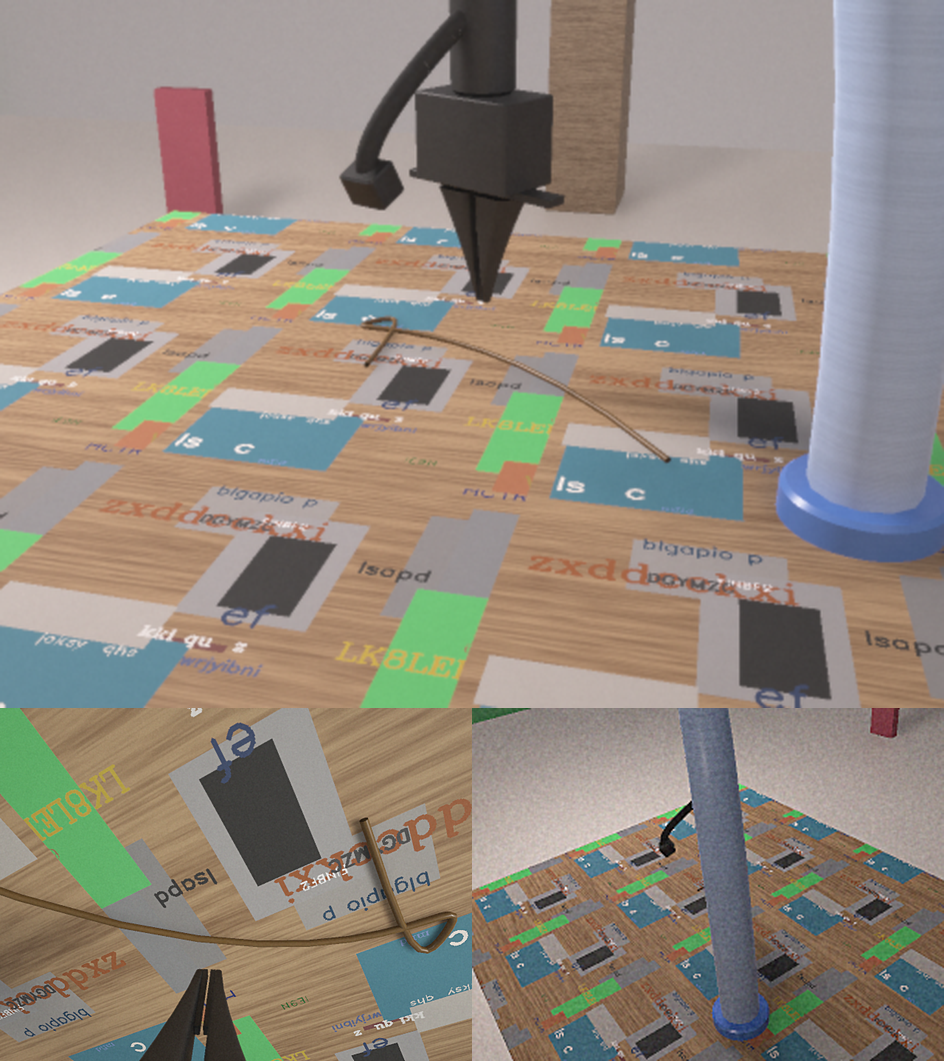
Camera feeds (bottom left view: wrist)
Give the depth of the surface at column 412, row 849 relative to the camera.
approx. 15.3 centimetres
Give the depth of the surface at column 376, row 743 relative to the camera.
approx. 12.9 centimetres
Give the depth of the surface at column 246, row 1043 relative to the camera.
approx. 23.3 centimetres
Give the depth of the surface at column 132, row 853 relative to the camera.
approx. 15.5 centimetres
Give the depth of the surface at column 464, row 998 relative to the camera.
approx. 20.7 centimetres
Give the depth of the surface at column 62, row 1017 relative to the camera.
approx. 21.8 centimetres
